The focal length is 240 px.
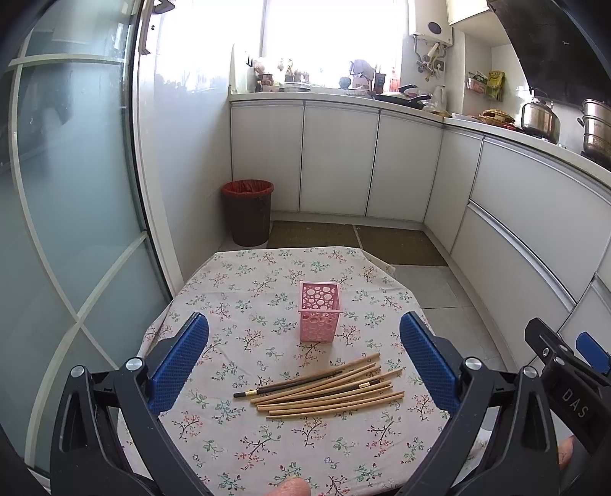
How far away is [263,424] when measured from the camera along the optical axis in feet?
0.97

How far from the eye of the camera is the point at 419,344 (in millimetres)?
91

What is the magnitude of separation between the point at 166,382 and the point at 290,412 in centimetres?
32.9

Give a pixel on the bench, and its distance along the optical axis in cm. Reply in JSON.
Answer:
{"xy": [236, 289], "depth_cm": 56.7}

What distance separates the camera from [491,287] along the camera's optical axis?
0.74 m

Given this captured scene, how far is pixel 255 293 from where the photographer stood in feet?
1.84

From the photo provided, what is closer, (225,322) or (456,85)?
(225,322)

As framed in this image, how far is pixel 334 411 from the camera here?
322 millimetres

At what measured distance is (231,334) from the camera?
45.1 centimetres

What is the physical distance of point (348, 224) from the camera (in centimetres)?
146.6

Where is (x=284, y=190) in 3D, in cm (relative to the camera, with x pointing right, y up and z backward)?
(-12.4, 34.6, -133.3)

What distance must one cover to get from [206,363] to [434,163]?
1448 millimetres

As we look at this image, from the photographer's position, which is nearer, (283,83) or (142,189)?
(142,189)

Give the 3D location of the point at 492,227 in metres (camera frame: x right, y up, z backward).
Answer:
(0.769, 0.092, -0.743)

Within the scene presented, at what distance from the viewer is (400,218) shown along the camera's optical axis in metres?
1.41

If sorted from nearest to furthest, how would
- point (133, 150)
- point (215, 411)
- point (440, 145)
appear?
point (215, 411) < point (133, 150) < point (440, 145)

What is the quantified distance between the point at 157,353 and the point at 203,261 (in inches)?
39.43

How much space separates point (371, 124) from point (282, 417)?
1.29 meters
